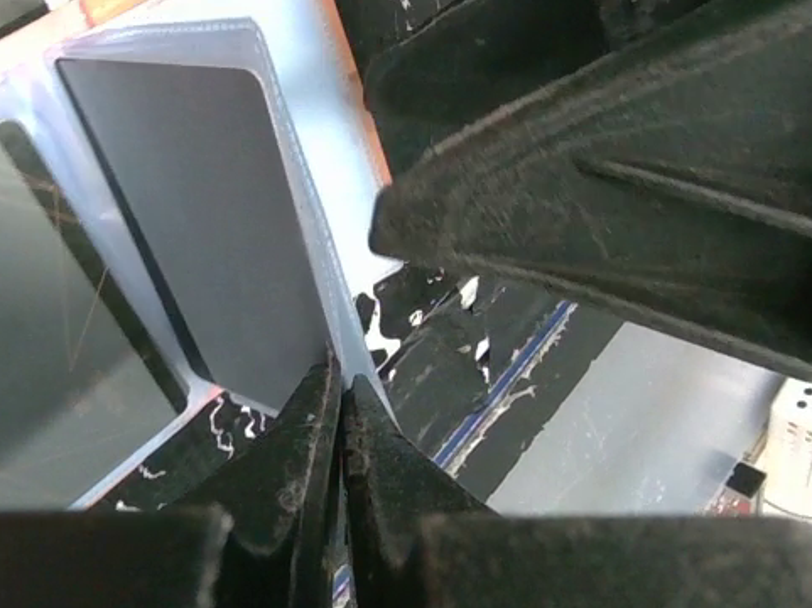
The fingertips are 0.06 m off the table.
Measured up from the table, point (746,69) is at 0.11 m.
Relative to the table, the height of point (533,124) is 0.09 m.
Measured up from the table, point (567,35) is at 0.06 m.
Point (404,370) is 0.00 m above the table.
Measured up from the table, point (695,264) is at 0.11 m.
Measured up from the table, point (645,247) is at 0.10 m.
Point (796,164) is 0.12 m above the table.
